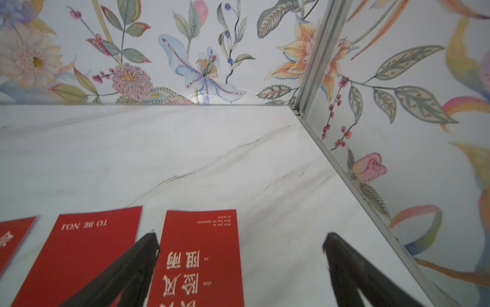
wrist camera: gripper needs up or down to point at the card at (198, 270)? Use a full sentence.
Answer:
For the jaws to point directly at the card at (198, 270), the camera frame direction is down.
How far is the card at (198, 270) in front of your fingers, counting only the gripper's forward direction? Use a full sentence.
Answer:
The fingertips would draw even with the card at (198, 270) after a forward move of 4.8 cm.
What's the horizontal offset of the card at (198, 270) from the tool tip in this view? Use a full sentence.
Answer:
The lateral move that lines the hand up with the card at (198, 270) is 4.6 cm to the left.
